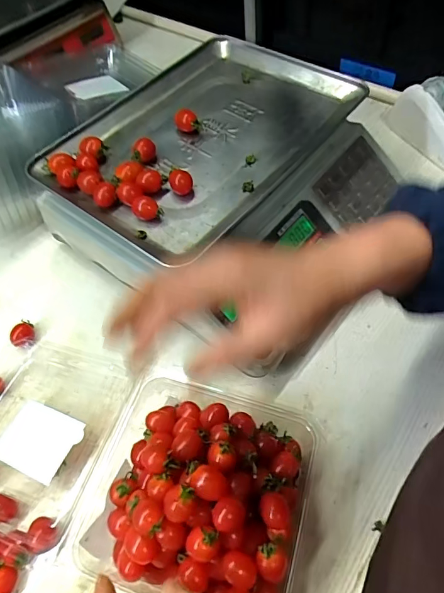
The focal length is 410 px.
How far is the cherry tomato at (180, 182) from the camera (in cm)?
42.0
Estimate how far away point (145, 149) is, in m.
0.437
